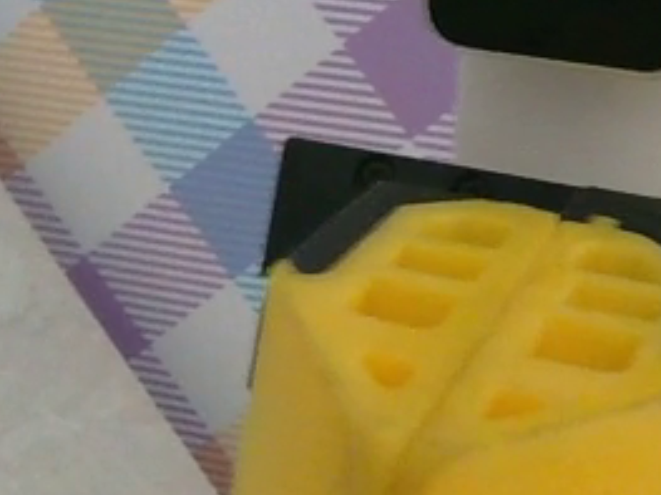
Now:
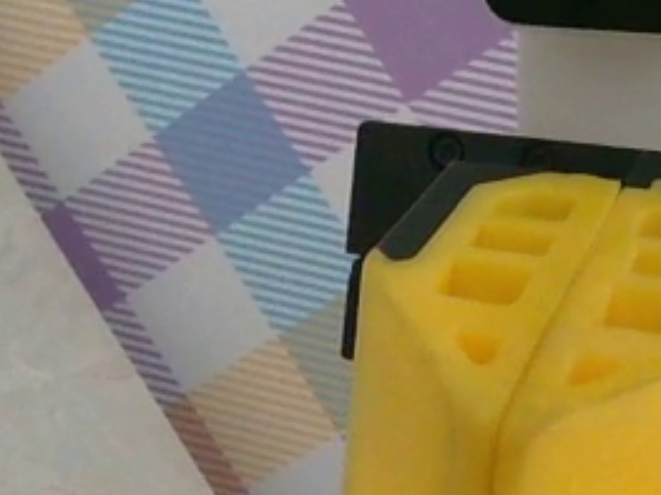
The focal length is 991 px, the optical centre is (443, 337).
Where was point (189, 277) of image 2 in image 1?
[211, 322]
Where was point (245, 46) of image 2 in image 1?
[251, 96]
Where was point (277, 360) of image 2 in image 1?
hidden
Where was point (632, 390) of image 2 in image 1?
moved
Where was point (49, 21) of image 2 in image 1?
[64, 84]
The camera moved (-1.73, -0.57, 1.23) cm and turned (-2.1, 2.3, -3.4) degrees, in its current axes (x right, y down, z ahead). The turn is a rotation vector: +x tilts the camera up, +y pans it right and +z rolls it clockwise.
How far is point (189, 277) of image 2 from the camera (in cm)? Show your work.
Same point in image 1: (211, 322)
Lens distortion: small
Without the rotation = (211, 322) rotated by (2.1, -2.3, 3.4) degrees = (171, 270)
Parallax in x = 171 - 189 = -18 px
Pixels from centre = 171 - 443 = -272 px
Depth = (focal length * move right - pixels from centre * move ahead) / parallax = (991 * (-1.73) - (-272) * 1.23) / (-18) = (-1714.43 - (-334.56)) / (-18) = -1379.87 / (-18) = 76.7 cm
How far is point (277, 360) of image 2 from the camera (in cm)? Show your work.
Same point in image 1: hidden, so can't triangulate
Estimated depth: about 75.3 cm
